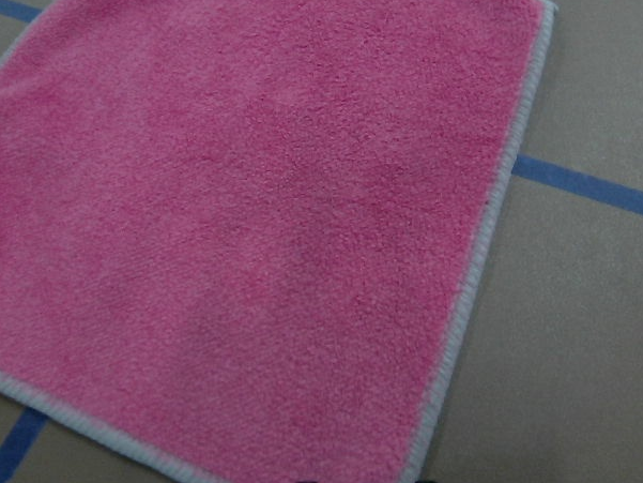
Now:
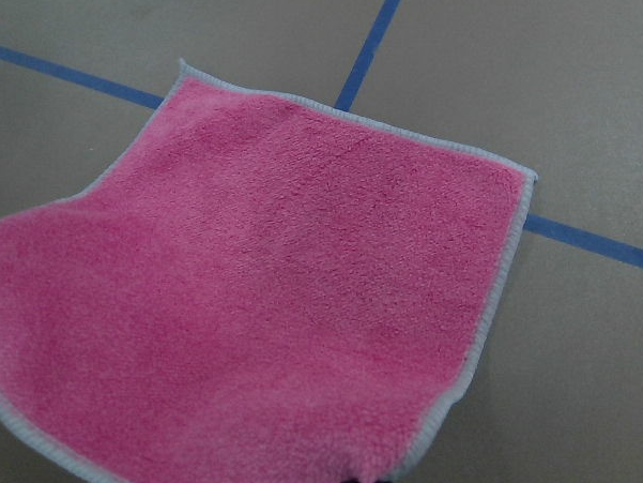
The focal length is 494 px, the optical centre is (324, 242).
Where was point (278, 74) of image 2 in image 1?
out of view
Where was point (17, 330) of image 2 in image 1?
out of view
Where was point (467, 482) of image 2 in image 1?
out of view
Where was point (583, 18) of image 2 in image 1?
out of view
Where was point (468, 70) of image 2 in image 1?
out of view
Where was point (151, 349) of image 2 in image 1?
out of view
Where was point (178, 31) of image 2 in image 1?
out of view
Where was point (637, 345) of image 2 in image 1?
out of view
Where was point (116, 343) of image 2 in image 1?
out of view
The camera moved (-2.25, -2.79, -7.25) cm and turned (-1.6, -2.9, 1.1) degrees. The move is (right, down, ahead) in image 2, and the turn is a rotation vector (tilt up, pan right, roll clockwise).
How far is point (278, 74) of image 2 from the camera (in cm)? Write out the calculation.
In image 1: out of view, so can't triangulate
Depth by eye ≈ 32.8 cm
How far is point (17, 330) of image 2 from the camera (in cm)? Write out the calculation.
In image 1: out of view, so can't triangulate
Depth by eye ≈ 20.3 cm
